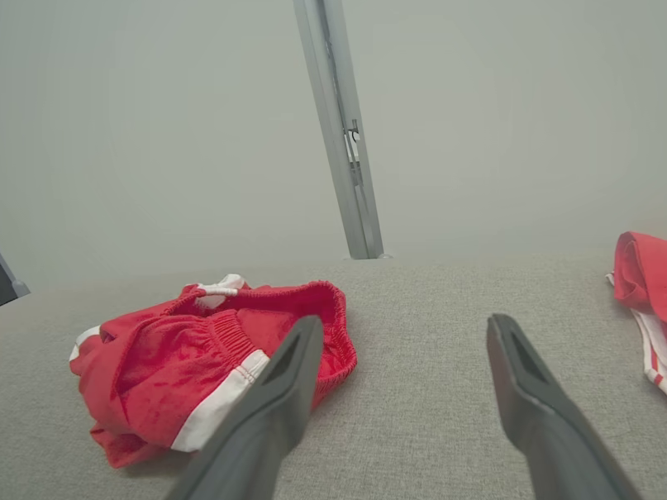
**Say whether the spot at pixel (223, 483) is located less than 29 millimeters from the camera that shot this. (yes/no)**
No.

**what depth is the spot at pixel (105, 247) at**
Approx. 105.7 centimeters.

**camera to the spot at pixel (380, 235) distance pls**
Approx. 81.9 centimeters.

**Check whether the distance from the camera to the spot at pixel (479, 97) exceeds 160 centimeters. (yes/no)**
No.

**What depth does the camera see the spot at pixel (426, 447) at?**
Approx. 20.8 centimeters.

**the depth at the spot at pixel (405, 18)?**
Approx. 65.6 centimeters.

